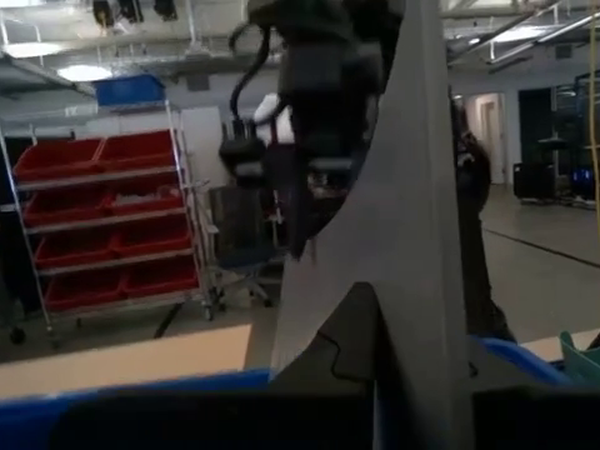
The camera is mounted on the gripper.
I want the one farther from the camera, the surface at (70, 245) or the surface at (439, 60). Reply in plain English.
The surface at (70, 245) is the farther one.

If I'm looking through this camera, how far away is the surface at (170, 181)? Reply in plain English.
The surface at (170, 181) sits about 3.26 metres away.

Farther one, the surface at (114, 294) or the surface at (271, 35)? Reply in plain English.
The surface at (114, 294), by depth.

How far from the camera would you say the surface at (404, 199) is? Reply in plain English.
It's 0.08 metres away.

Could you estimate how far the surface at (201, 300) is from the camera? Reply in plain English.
3.40 metres, roughly.

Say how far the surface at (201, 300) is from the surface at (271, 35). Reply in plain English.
Roughly 3.26 metres.

